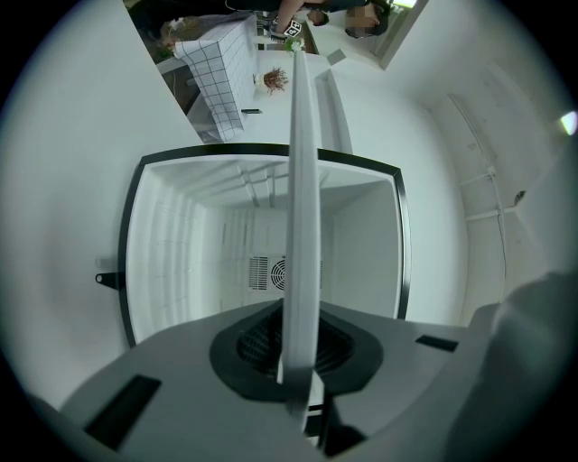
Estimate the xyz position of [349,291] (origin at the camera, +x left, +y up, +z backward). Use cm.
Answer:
(-13.9, -13.9, -29.2)

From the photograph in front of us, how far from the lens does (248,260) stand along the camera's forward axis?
35.4 cm

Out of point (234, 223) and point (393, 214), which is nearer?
point (393, 214)

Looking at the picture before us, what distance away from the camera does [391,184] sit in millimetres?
189

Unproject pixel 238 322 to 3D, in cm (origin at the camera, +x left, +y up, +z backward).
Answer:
(3.1, -5.5, -7.1)

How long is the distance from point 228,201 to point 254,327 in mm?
308

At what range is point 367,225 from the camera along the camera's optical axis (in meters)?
0.25

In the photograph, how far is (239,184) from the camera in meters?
0.23

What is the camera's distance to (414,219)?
2.738 ft

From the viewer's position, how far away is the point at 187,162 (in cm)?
16.0

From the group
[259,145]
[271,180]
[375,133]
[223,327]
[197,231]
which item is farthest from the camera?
[375,133]

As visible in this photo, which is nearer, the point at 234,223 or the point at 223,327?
the point at 223,327

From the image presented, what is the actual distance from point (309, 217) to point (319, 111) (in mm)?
1463

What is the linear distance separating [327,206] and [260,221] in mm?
181

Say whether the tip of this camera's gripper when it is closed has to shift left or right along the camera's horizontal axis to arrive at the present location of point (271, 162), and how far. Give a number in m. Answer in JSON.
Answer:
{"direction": "left", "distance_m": 0.034}

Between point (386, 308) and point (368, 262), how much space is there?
3.51 inches

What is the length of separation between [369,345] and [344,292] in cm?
29.6

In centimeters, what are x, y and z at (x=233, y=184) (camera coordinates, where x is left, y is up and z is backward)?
(10.4, 8.8, -23.4)

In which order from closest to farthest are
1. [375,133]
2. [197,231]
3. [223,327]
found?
[223,327] < [197,231] < [375,133]

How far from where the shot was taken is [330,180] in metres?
0.22

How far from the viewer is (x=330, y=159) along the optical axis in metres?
0.18

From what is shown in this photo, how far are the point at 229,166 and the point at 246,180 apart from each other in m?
0.04

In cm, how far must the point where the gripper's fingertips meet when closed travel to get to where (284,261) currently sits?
25.1

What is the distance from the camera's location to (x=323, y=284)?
36.6 cm

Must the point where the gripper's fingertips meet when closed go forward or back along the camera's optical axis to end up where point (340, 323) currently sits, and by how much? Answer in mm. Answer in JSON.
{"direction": "back", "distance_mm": 40}

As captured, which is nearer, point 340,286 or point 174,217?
point 174,217

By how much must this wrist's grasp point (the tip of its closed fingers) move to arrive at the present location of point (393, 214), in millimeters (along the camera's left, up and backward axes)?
(-158, 82, -78)
